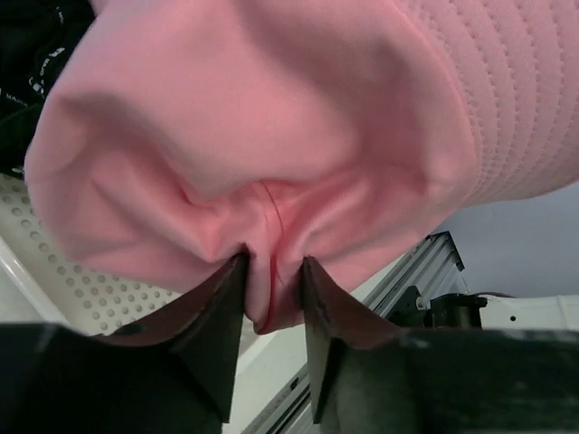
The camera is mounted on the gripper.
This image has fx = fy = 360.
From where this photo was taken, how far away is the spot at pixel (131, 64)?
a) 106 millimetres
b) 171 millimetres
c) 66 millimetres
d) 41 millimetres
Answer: a)
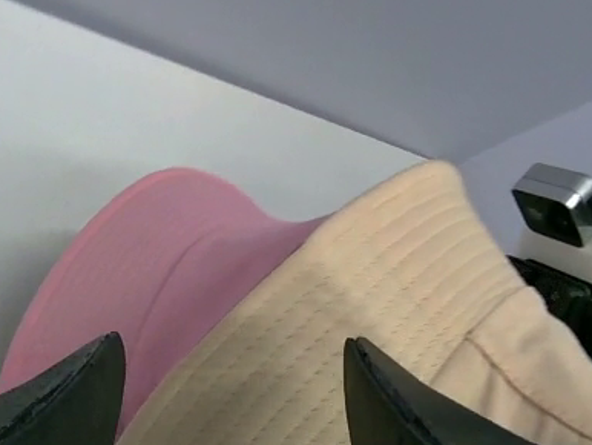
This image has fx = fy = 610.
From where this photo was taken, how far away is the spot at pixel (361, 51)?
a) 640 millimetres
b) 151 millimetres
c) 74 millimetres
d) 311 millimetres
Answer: a)
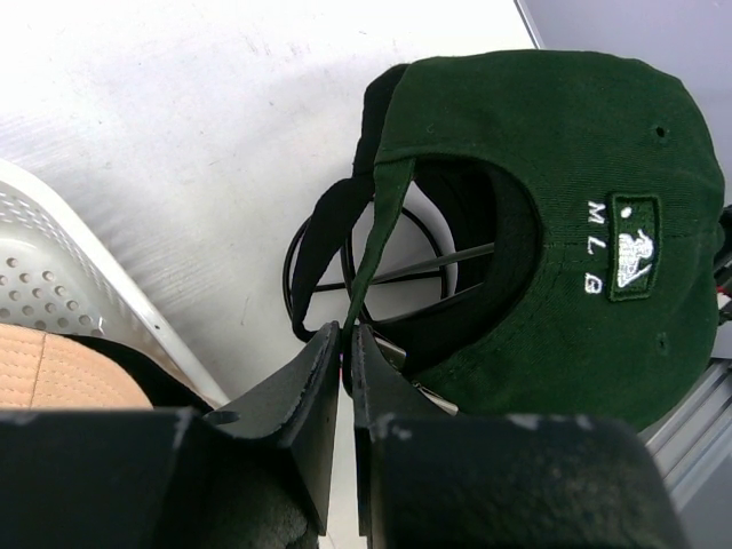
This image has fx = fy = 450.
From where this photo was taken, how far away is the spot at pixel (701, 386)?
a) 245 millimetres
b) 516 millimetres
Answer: b)
